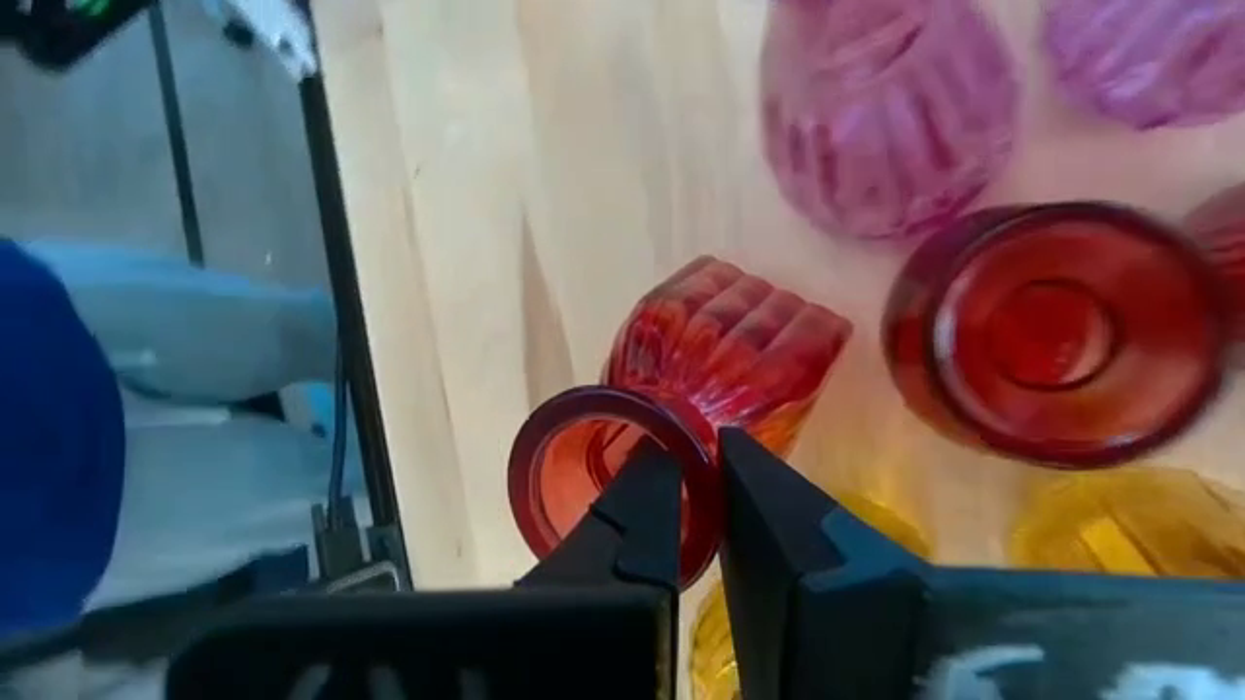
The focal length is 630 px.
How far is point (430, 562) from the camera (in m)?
0.36
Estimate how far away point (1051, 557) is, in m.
0.18
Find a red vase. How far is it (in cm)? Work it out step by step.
Position in the image: (1053, 323)
Edge pixels: (1054, 205), (1054, 465)
Apparent span = 465 - 205 = 260 px
Real span ≈ 4.3 cm
Distance from the camera = focal length * real span / apparent span = 630 * 4.3 / 260 = 10.4 cm
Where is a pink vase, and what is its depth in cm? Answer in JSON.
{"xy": [1148, 55], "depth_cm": 13.8}
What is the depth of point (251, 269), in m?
1.65
